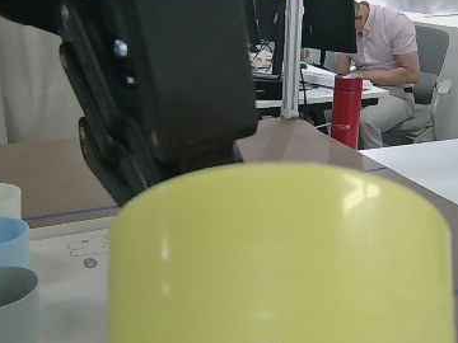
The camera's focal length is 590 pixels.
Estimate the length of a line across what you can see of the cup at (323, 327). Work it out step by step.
Actual size ≈ 7.1 cm
Edge pixels: (110, 327), (454, 327)
Apparent size = 454 - 110 = 344 px
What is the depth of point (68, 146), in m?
1.178
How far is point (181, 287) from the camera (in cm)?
10.9
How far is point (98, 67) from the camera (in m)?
0.182
